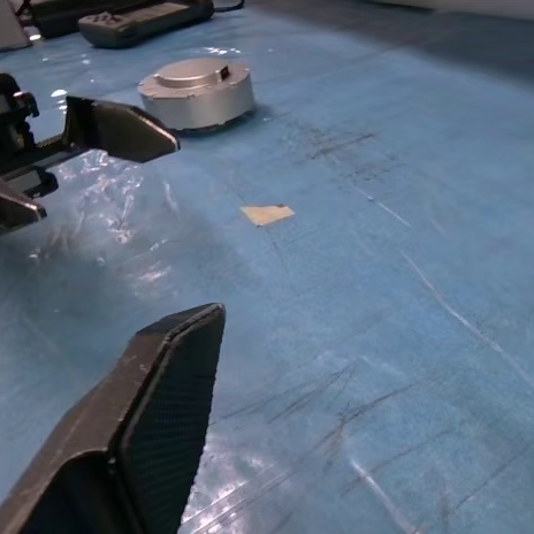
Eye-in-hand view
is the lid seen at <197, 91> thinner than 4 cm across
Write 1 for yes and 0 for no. 0
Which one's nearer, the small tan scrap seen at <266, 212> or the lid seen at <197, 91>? small tan scrap
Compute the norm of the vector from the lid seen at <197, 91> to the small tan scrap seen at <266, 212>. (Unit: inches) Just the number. 6.0
